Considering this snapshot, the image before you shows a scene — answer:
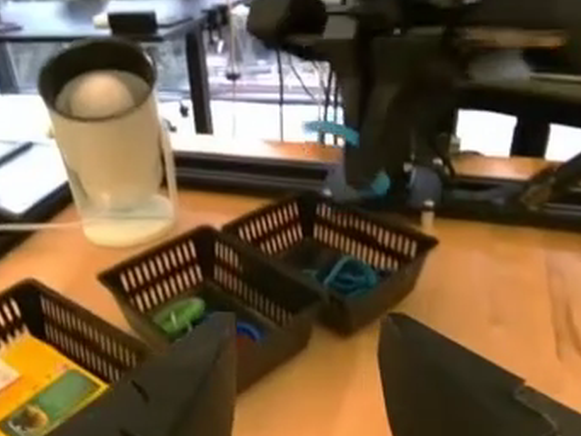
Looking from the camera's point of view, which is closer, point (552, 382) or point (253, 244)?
point (552, 382)

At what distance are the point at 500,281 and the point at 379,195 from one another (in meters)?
0.16

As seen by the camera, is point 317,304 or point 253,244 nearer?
point 317,304

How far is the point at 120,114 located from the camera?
0.49m

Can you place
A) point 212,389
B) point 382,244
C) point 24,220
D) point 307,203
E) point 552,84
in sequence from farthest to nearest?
point 552,84
point 24,220
point 307,203
point 382,244
point 212,389

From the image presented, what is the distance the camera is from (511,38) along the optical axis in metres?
0.26

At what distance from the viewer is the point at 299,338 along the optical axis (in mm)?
402

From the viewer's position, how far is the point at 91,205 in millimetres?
576

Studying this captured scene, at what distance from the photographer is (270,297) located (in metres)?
0.45

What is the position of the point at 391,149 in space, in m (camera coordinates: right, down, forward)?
(0.053, -0.036, 0.300)

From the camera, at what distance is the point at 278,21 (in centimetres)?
32.2

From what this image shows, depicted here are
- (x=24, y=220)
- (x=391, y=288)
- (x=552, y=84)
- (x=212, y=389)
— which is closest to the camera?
(x=212, y=389)

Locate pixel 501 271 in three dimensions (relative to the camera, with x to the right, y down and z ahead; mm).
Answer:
(191, 49, 512)

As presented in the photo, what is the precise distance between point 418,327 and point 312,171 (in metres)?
0.60

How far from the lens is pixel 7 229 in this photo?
1.869ft

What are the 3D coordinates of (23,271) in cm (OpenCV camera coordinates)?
(-26.9, 5.4, 53.3)

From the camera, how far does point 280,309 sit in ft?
1.45

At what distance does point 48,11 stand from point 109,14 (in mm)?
644

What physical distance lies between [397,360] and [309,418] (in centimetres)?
29.7

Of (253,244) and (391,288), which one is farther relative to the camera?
(253,244)

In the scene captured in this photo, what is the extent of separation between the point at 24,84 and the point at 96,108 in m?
3.54

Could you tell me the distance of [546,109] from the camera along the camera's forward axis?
0.78 metres

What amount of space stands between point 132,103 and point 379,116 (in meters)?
0.30
